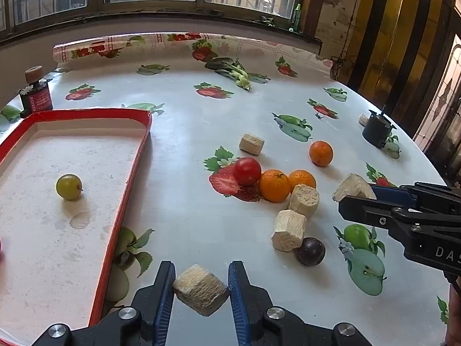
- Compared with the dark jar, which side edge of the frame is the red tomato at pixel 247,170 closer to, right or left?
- right
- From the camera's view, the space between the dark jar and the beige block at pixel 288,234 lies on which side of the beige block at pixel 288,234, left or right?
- left
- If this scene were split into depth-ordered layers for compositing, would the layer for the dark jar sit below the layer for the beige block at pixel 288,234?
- yes
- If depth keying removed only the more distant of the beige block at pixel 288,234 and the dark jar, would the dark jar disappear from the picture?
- yes
